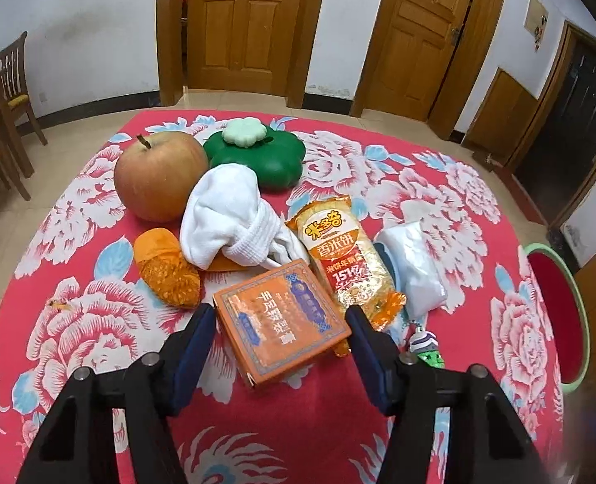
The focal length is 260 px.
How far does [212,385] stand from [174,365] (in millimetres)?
60

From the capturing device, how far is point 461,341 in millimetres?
156

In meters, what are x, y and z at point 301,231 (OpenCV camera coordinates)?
(0.002, -0.007, 0.169)

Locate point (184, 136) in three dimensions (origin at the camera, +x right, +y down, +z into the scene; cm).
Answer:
(-7.6, -7.3, 15.2)

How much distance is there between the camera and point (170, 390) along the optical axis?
61mm

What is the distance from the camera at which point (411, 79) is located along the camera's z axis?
1666 mm

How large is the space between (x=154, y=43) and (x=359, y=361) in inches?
72.45

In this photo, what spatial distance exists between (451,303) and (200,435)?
197 millimetres

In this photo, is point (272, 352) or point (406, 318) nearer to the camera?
point (272, 352)

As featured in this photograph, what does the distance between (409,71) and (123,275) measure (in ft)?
7.50

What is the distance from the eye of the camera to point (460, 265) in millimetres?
204

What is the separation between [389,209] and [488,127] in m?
2.48

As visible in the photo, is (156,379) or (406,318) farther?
(406,318)

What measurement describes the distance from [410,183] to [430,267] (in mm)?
144

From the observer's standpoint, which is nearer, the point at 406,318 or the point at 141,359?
the point at 141,359

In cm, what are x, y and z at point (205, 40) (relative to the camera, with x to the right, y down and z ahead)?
(-64.1, -146.8, 133.5)

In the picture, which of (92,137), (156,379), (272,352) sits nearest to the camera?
(156,379)

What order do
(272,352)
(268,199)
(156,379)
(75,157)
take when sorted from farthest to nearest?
(75,157) > (268,199) > (272,352) > (156,379)

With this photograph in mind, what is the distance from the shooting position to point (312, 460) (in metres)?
0.10

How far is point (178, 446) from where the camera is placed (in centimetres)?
9.0

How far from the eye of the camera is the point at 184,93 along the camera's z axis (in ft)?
5.20

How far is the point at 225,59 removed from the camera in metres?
1.47

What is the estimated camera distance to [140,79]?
1.22 m
